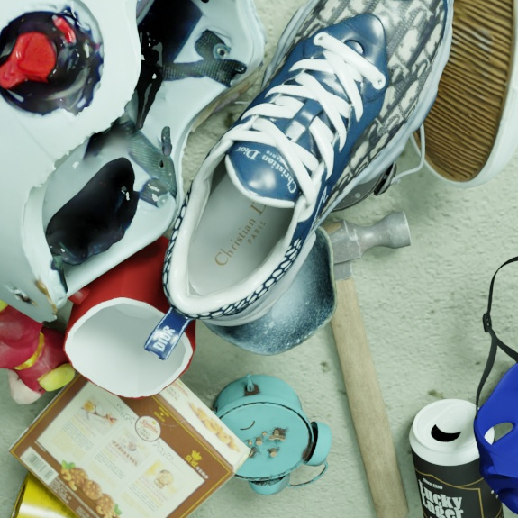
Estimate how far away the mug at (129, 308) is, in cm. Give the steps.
Endpoints: (156, 240), (155, 394)
True size ≈ 11.1 cm
Size in pixels = √((156 − 155)² + (394 − 240)²) = 154 px
Focal length ≈ 830 px
Depth = focal length × true size / size in pixels = 830 × 11.1 / 154 = 59.8 cm
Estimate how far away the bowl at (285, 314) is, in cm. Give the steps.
Endpoints: (216, 334), (329, 238)
True size ≈ 10.6 cm
Size in pixels = √((329 − 216)² + (334 − 238)²) = 148 px
Depth = focal length × true size / size in pixels = 830 × 10.6 / 148 = 59.4 cm
